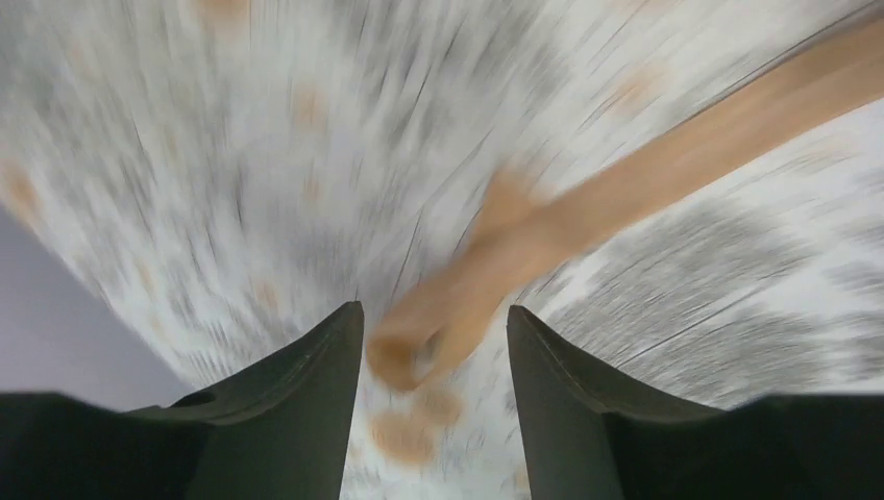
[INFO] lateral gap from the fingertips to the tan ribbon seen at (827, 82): Right by 5.2in.
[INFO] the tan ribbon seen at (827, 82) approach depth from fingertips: 2.3in.
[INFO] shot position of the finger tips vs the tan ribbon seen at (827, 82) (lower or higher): Lower.
